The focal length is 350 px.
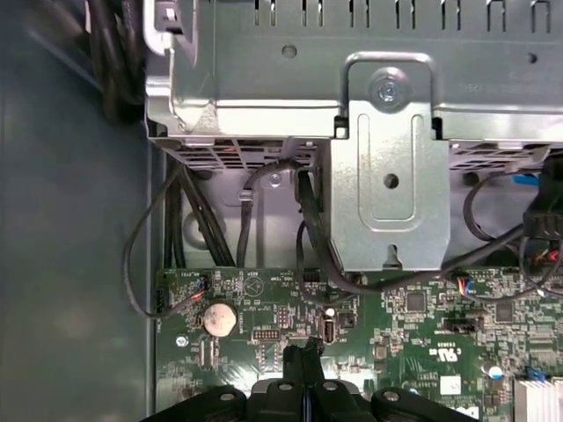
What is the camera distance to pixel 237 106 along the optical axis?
0.453ft

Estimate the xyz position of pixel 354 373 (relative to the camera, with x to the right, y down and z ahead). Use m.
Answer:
(0.047, 0.100, 0.219)

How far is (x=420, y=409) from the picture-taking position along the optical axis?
0.10 meters

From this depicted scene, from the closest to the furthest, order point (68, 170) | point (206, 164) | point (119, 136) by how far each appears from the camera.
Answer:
point (68, 170), point (119, 136), point (206, 164)

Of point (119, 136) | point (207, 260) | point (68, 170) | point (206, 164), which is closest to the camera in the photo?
point (68, 170)

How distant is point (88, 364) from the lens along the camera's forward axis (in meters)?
0.14

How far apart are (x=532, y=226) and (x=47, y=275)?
0.22 m

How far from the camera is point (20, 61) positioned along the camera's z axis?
0.10m

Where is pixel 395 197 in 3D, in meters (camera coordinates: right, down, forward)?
(0.046, -0.007, 0.139)

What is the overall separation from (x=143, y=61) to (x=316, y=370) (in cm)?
13.1

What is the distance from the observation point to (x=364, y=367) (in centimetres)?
22.0

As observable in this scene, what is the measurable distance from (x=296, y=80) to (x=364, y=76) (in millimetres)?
27

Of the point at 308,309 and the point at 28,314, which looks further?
the point at 308,309

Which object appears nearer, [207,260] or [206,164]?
[206,164]

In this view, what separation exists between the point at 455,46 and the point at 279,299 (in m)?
0.16

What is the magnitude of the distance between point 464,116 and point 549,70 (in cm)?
3.9

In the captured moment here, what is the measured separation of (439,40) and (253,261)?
161 mm

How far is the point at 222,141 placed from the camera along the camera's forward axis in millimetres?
147

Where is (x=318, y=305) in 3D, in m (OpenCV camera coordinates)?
(0.024, 0.057, 0.220)

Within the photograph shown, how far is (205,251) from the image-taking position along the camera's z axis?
23.4 cm

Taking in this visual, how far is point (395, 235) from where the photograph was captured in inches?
5.45

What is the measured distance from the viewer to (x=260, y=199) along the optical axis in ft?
0.77

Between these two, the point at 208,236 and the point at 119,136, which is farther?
the point at 208,236
